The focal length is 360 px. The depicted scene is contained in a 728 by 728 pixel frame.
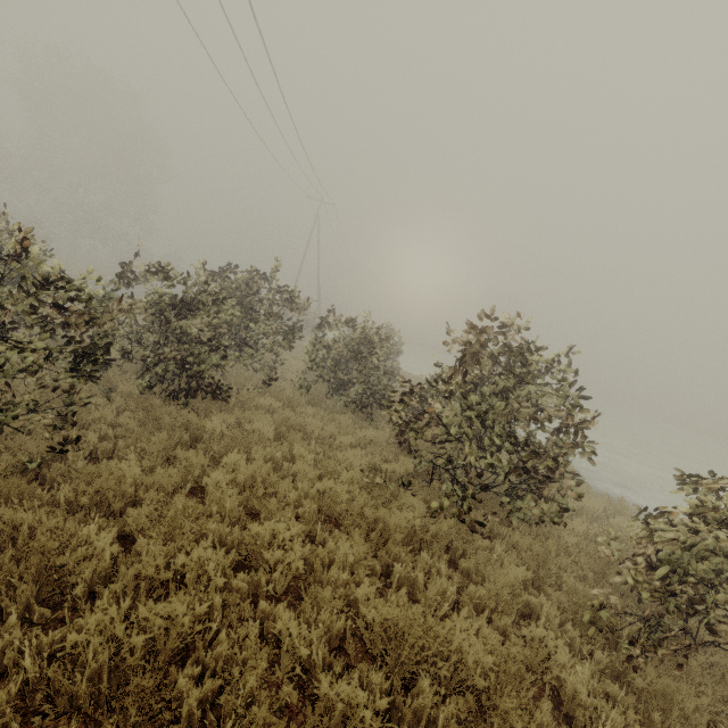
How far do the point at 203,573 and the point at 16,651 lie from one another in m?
1.40

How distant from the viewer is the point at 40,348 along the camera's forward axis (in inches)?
173

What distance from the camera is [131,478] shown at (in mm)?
4965

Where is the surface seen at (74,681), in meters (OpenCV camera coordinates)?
(-2.23, 2.45, 2.81)

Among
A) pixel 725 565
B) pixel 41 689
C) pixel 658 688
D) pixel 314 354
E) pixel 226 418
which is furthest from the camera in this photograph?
pixel 314 354

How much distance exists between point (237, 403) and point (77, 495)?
188 inches

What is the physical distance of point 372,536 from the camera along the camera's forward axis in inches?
200

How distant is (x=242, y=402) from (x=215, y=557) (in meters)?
5.98

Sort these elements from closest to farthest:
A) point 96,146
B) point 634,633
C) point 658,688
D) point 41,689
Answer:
point 41,689 → point 658,688 → point 634,633 → point 96,146

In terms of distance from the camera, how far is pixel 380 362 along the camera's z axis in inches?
404

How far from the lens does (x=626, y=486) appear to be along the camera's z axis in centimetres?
1324

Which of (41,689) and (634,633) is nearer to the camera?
(41,689)

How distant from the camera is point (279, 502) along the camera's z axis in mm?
5773

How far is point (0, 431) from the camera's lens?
4410 mm

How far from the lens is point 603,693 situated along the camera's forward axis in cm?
374

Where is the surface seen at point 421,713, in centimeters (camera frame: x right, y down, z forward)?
(50, 301, 314)

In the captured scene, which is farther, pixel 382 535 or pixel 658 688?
pixel 382 535

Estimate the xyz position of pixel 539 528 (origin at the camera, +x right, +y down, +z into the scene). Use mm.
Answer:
(3299, 3085, 6832)

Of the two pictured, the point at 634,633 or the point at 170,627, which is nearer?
the point at 170,627
